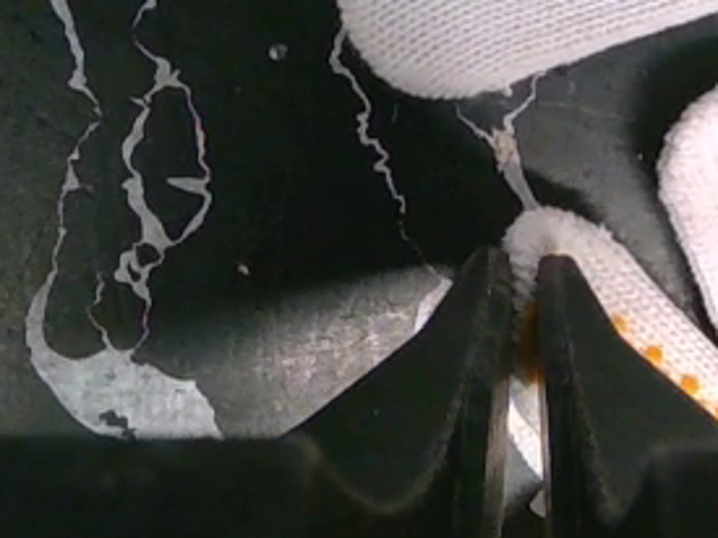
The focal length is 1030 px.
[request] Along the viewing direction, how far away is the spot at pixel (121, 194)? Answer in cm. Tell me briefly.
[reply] I'd estimate 14.8 cm.
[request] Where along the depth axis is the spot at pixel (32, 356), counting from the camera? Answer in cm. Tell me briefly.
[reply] Estimated at 15.6 cm.
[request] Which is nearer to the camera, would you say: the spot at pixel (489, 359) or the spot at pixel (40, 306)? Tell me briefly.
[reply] Closer: the spot at pixel (489, 359)
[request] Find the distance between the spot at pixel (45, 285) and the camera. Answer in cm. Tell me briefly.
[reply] About 15.2 cm.
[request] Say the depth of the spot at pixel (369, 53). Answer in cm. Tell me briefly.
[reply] It's 13.8 cm away.
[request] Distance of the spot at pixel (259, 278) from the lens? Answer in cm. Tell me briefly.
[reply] Its depth is about 15.5 cm.
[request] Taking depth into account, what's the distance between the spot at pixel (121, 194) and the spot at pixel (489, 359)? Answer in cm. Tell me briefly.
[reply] Straight line: 6.5 cm.
